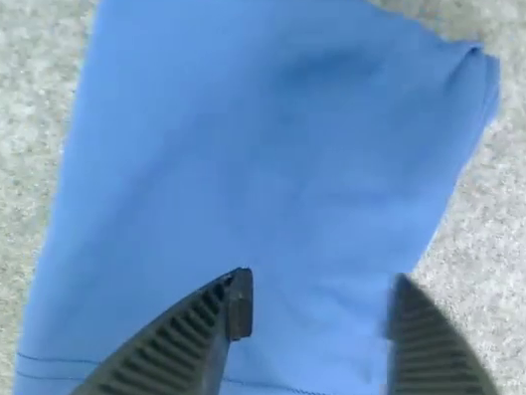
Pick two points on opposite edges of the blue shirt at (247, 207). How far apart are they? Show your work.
Real size ≈ 14.6 cm
Opposite edges: (62, 164), (425, 249)
Apparent size = √((425 - 62)² + (249 - 164)²) = 373 px
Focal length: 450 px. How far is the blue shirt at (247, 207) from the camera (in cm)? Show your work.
Distance = focal length · real size / apparent size = 450 · 14.6 / 373 = 17.6 cm
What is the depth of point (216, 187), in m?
0.176
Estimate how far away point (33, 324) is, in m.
0.165
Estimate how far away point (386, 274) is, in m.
0.188
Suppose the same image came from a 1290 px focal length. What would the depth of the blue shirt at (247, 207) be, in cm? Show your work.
Distance = focal length · real size / apparent size = 1290 · 14.6 / 373 = 50.5 cm
